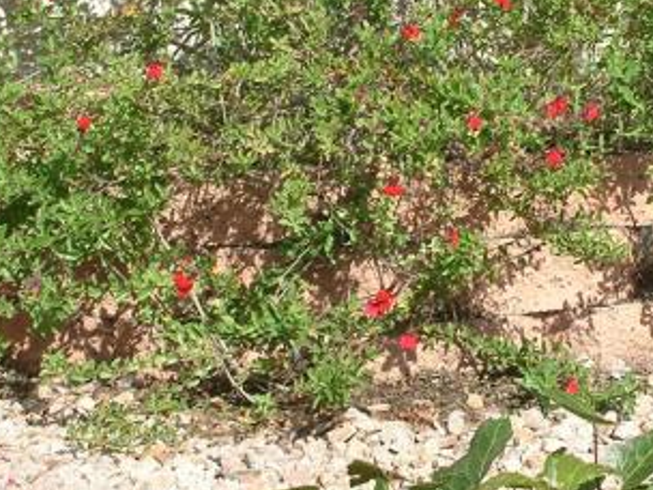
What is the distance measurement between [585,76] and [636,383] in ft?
2.31

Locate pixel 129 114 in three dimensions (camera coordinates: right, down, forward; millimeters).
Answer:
(-409, -272, 3730)

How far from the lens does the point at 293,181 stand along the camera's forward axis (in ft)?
12.6

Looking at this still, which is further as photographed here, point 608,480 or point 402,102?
point 402,102

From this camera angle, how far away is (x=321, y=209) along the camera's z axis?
401 cm

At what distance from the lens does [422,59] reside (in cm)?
390

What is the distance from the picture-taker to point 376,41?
3.83m

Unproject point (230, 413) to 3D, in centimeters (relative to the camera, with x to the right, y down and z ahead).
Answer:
(-21, 37, 397)

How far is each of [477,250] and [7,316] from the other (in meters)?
1.03

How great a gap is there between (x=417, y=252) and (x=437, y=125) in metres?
0.35

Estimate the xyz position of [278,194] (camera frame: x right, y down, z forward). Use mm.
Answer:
(-104, -110, 3861)

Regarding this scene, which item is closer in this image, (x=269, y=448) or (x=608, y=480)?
(x=608, y=480)

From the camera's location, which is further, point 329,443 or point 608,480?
point 329,443

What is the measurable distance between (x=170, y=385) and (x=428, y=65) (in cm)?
93

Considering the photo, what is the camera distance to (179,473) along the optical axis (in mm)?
3662

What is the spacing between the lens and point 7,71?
415cm

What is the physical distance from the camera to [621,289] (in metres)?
4.25

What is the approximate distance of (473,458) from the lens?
2.31m

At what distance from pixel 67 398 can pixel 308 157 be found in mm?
778

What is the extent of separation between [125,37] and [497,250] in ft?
3.30

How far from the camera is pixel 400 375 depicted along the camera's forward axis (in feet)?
13.6
